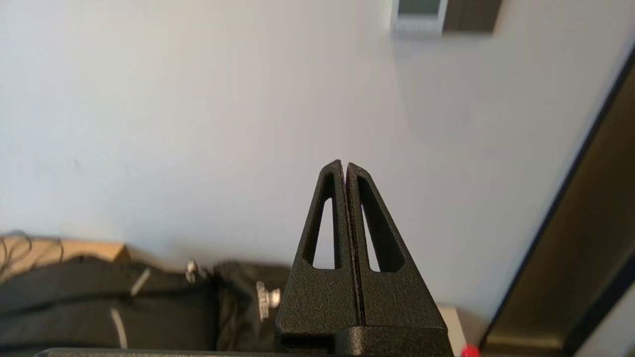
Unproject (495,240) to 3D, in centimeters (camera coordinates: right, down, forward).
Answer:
(41.7, 13.2, 75.0)

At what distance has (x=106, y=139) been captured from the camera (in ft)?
2.222

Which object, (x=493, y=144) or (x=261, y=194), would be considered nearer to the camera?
(x=493, y=144)

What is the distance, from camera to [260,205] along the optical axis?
2.428 ft

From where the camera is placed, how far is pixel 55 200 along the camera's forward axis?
2.576ft

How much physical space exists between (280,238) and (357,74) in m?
0.430

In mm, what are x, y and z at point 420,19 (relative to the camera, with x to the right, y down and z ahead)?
(162, -259, 505)

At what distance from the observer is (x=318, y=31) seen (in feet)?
1.733

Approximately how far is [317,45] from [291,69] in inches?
2.39

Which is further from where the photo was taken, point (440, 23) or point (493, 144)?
point (493, 144)

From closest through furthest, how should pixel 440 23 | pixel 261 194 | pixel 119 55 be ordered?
pixel 440 23, pixel 119 55, pixel 261 194

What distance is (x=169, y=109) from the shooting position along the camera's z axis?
2.055ft

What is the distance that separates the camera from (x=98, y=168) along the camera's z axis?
0.721 metres

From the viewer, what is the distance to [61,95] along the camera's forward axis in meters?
0.630

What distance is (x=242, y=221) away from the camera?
77.3 centimetres

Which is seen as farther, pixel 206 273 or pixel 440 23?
pixel 206 273

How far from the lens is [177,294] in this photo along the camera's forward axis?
688mm

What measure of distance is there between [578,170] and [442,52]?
1.262ft

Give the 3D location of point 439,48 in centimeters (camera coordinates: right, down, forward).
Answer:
(20.2, -22.4, 52.9)

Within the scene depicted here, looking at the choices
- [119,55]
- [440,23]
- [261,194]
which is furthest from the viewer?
[261,194]

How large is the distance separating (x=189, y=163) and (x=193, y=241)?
23.4 cm

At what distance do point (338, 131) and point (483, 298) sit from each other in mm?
625

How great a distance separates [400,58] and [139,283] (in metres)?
0.660
